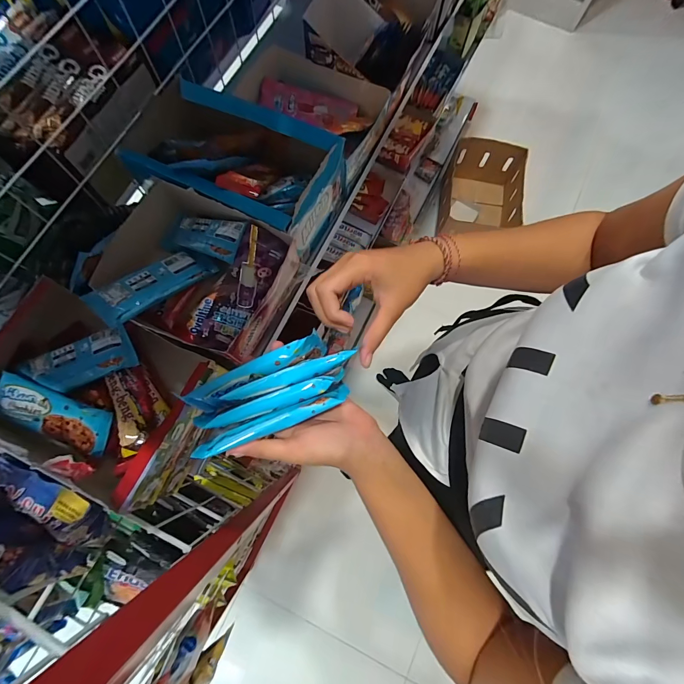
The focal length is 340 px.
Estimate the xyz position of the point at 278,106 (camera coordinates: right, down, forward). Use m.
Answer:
(-0.094, -0.348, 0.505)

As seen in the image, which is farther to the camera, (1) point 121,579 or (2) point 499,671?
(1) point 121,579

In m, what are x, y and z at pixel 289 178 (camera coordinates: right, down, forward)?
(-0.068, -0.211, 0.441)

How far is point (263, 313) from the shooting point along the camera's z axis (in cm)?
42.0

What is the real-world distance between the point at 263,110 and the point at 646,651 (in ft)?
1.783

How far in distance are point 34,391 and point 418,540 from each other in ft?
1.287

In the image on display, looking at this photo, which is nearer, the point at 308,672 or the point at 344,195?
the point at 344,195

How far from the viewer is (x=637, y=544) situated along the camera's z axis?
0.153 m

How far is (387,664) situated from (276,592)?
41.7 centimetres

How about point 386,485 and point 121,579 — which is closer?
point 386,485

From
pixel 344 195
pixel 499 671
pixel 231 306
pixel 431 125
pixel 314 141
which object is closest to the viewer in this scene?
pixel 499 671

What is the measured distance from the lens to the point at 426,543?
277mm

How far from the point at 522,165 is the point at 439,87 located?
669mm

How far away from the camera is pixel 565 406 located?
0.210 metres

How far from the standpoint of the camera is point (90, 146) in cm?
42.8

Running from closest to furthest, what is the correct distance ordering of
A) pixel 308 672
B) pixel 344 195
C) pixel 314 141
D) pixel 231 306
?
pixel 231 306 < pixel 314 141 < pixel 344 195 < pixel 308 672

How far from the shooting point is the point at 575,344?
0.218 m

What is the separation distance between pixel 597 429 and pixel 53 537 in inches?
23.67

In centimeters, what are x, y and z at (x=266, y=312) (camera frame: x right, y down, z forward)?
(-9.3, -3.7, 42.2)

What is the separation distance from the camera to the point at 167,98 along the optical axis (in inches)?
19.55

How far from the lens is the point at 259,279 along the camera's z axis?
0.384 m

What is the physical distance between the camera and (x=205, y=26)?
50.9cm

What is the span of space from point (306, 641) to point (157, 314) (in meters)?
1.250
